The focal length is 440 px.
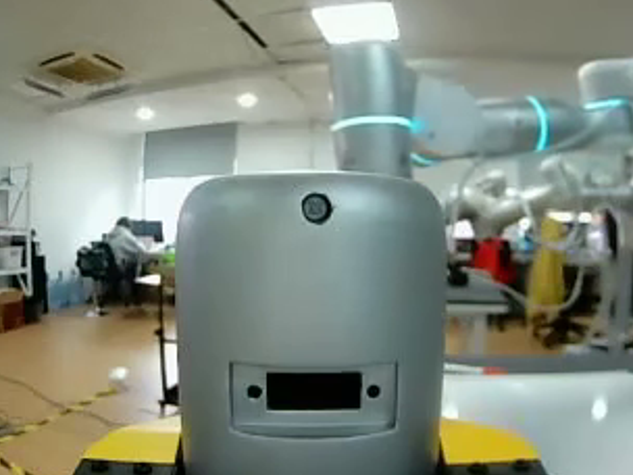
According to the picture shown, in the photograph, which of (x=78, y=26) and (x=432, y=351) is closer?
(x=432, y=351)

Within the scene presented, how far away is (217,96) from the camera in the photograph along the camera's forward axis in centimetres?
458.7

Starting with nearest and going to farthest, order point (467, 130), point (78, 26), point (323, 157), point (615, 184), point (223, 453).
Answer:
point (223, 453) → point (467, 130) → point (615, 184) → point (78, 26) → point (323, 157)

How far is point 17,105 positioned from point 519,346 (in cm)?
574.3

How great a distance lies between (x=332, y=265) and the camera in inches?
2.76

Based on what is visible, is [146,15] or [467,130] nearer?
[467,130]

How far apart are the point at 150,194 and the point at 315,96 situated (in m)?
2.663

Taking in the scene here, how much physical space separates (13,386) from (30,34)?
2684 millimetres

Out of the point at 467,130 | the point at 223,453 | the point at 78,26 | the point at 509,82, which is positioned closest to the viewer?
the point at 223,453

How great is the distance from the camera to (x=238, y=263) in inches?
2.79

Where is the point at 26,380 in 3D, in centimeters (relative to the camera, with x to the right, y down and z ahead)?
(-193.2, 95.6, 236.8)

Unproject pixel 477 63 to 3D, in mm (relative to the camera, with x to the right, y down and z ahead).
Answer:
(1487, -1601, 3656)

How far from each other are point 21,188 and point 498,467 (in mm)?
5337

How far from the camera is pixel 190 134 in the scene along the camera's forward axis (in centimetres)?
565.8

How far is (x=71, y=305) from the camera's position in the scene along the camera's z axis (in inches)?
187.98

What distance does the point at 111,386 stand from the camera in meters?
2.505

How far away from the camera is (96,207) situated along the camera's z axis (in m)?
5.203

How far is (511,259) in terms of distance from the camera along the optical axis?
13.239 feet

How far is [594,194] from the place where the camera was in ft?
5.235

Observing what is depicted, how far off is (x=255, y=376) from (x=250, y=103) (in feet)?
16.539

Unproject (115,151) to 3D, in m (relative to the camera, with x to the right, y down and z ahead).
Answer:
(-2.726, -1.166, 5.477)

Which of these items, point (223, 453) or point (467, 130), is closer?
point (223, 453)

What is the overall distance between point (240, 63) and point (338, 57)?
12.521ft
